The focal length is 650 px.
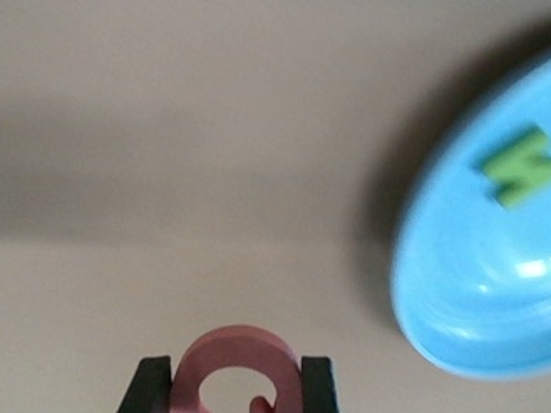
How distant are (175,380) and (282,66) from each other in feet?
0.390

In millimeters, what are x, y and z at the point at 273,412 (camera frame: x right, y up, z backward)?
(0, -47, -154)

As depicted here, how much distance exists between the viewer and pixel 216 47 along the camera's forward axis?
215mm

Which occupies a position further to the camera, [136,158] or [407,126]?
[407,126]

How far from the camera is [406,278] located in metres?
0.280

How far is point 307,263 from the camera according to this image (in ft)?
0.942

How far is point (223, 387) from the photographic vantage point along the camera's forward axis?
1.074 feet

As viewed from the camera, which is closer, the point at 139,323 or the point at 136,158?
the point at 136,158

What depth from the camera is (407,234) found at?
0.850ft

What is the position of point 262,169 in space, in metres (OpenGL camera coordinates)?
(-0.005, 0.015, -0.250)

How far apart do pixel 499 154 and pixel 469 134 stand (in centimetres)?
4.4

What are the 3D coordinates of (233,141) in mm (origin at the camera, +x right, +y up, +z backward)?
(-15, 24, -239)

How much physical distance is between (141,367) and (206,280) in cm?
11.9

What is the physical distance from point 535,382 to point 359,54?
0.273 metres

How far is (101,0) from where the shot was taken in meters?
0.194

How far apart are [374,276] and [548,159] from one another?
9.4 centimetres

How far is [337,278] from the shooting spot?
29.9 cm

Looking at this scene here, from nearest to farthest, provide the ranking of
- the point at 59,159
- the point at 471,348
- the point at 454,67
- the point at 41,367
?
the point at 59,159 → the point at 454,67 → the point at 41,367 → the point at 471,348

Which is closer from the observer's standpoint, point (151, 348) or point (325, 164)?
point (325, 164)

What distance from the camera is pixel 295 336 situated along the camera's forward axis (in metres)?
0.314

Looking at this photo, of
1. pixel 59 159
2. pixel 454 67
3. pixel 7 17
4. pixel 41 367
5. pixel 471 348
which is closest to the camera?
pixel 7 17

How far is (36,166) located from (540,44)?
19.7 cm

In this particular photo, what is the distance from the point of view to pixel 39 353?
0.274m
